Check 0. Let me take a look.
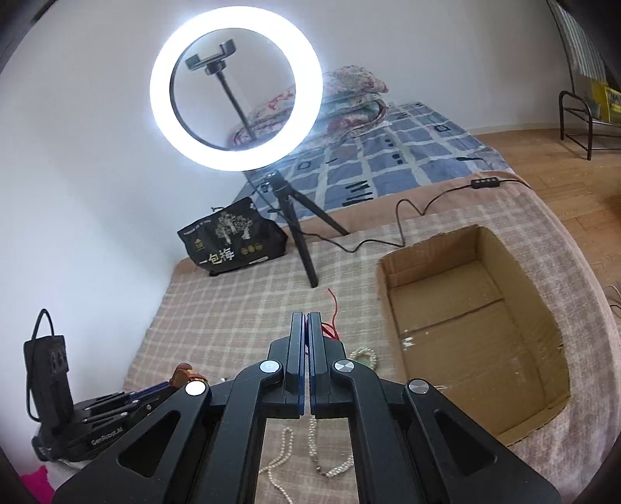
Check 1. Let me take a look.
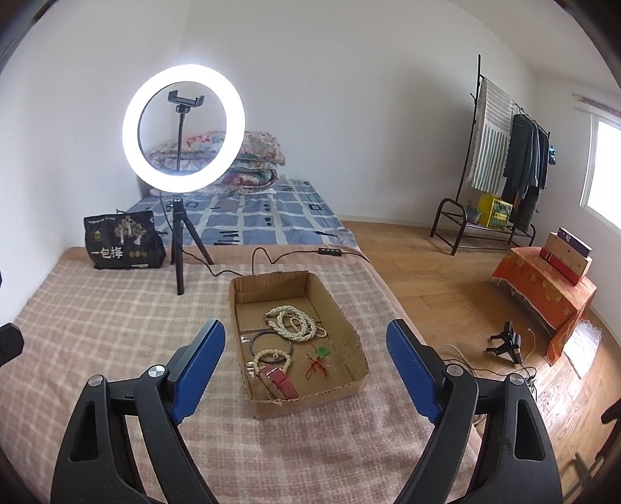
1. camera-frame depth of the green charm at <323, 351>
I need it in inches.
14.9 inches
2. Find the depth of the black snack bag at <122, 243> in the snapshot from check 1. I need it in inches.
18.9 inches
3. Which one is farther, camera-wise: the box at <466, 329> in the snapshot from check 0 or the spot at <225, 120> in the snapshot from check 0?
the spot at <225, 120> in the snapshot from check 0
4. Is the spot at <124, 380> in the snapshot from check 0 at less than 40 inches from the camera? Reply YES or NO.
YES
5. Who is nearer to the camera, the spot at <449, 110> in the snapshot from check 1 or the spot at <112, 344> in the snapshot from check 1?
the spot at <112, 344> in the snapshot from check 1
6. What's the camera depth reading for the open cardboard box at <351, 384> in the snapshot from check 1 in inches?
10.6 inches
